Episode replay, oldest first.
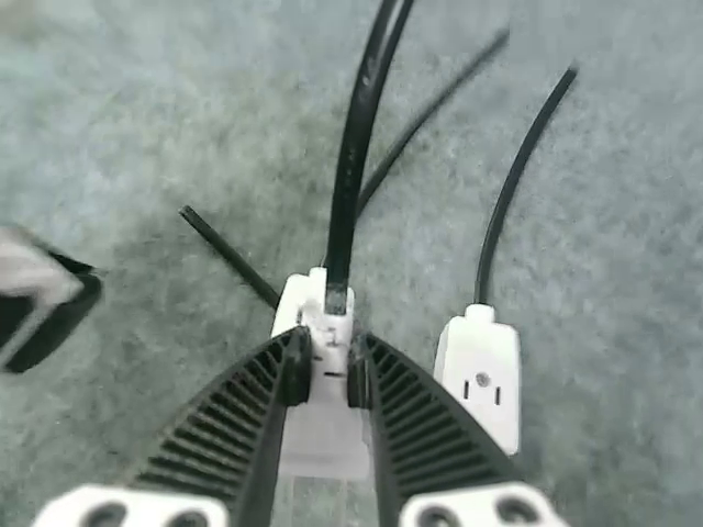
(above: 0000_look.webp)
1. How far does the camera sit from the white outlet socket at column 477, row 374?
188 millimeters.
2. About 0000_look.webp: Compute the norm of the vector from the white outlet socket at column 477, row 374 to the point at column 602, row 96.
157 millimeters.
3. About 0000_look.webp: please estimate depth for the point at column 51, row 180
228 millimeters.
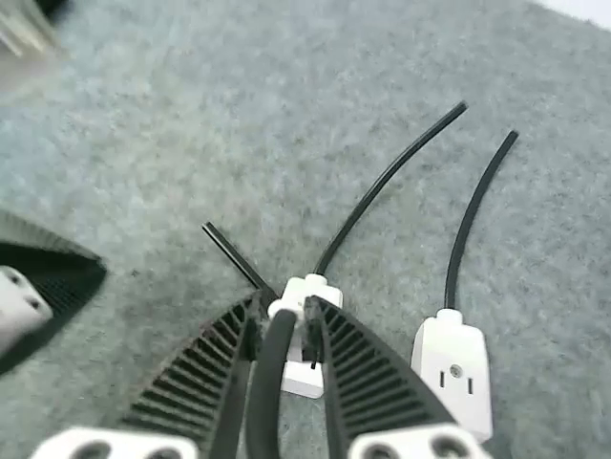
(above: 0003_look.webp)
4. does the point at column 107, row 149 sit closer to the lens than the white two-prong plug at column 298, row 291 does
No.
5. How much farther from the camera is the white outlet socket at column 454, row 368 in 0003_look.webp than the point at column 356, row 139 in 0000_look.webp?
85 millimeters.
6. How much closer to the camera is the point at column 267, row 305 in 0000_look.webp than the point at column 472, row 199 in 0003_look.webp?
39 millimeters.
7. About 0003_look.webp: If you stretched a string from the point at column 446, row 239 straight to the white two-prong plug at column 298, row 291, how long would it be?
97 millimeters.
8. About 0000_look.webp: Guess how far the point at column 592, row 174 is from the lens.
234 millimeters.
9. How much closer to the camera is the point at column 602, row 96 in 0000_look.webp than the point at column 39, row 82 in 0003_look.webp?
45 millimeters.
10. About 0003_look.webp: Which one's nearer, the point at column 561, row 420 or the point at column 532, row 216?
The point at column 561, row 420.
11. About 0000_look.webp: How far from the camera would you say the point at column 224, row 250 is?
218 millimeters.
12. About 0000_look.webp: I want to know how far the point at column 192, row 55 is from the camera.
247 millimeters.
